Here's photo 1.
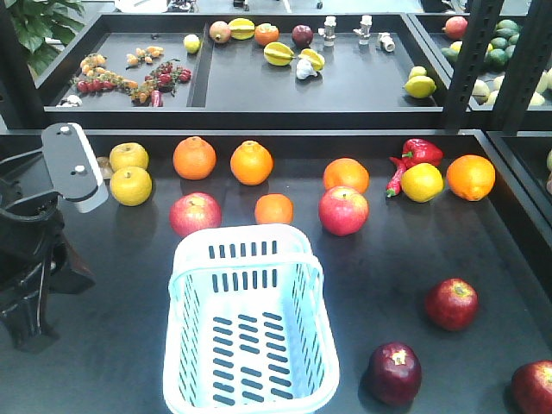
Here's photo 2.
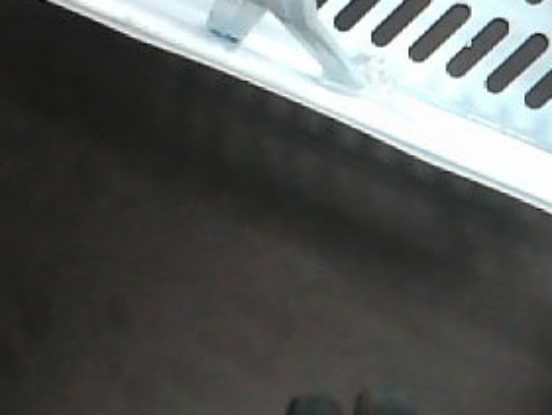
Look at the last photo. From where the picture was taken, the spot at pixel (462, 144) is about 26 cm away.
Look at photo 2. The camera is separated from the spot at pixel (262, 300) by 41 cm.
